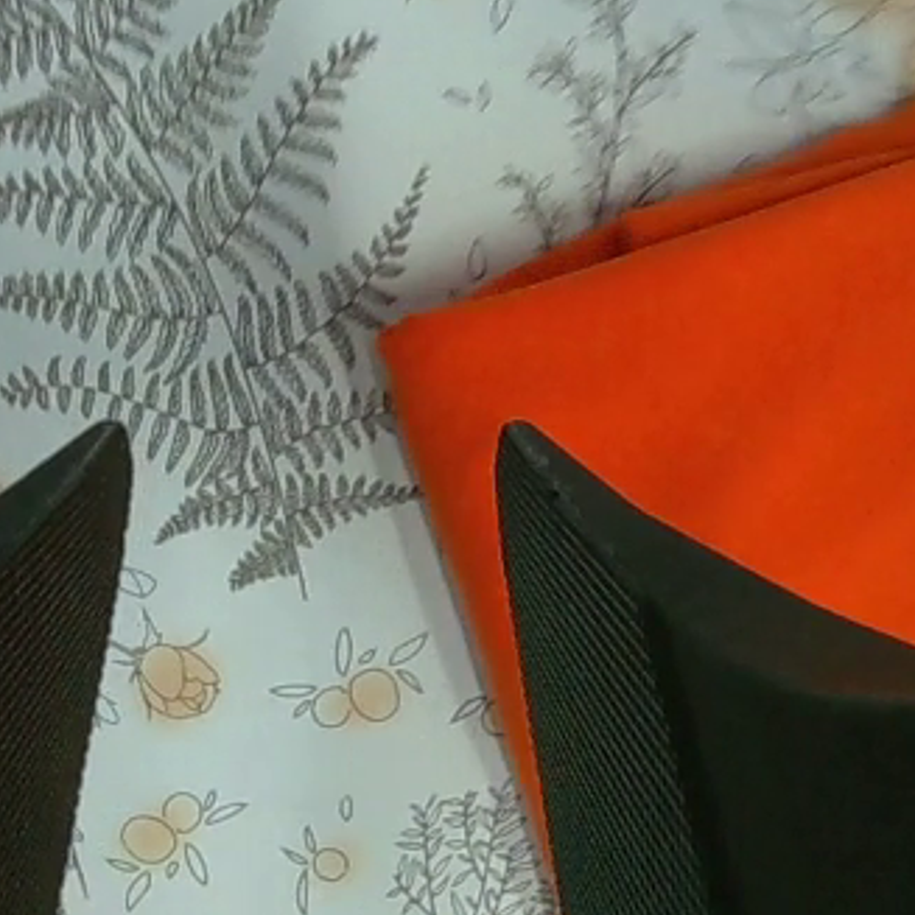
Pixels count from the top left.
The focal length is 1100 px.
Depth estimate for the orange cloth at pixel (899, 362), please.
21.3 cm
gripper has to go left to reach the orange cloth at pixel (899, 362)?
No
